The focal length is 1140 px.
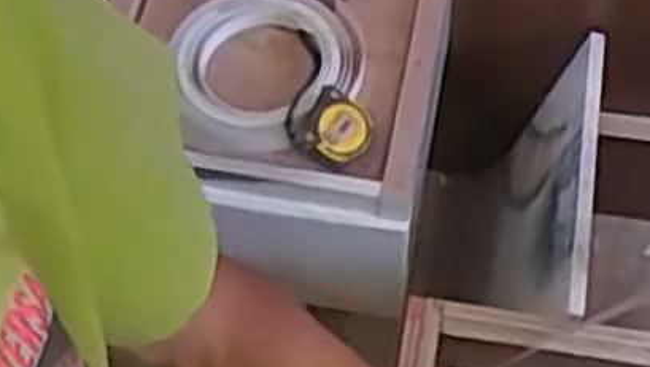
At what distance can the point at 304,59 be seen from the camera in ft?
3.87

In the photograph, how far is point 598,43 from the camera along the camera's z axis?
1441 millimetres

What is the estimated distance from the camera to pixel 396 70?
1.18 meters

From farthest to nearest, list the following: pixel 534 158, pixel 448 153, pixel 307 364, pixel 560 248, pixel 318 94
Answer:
pixel 448 153 → pixel 534 158 → pixel 560 248 → pixel 318 94 → pixel 307 364

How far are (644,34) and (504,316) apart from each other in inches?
21.69

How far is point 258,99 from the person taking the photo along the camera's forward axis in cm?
117.9

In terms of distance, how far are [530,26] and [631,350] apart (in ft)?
1.97

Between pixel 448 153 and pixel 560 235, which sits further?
pixel 448 153

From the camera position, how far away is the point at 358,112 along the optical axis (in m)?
1.11

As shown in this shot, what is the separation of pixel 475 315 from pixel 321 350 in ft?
2.49

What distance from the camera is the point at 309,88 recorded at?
1.13m

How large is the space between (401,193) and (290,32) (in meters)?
0.22

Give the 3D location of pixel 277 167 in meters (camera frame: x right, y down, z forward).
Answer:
(-0.047, -0.016, 1.128)

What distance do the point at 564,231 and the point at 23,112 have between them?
1.08 metres

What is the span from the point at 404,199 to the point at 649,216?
753 millimetres

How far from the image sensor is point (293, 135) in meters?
1.11

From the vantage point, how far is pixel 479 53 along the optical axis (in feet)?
5.54

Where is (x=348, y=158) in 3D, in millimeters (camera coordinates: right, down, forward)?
(23, -24, 1096)

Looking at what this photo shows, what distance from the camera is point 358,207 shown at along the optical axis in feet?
3.65

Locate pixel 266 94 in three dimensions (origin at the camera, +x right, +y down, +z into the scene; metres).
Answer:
(-0.061, -0.092, 1.181)

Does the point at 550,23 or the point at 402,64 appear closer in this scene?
the point at 402,64

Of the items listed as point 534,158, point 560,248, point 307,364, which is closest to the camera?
point 307,364

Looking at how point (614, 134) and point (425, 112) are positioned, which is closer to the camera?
point (425, 112)
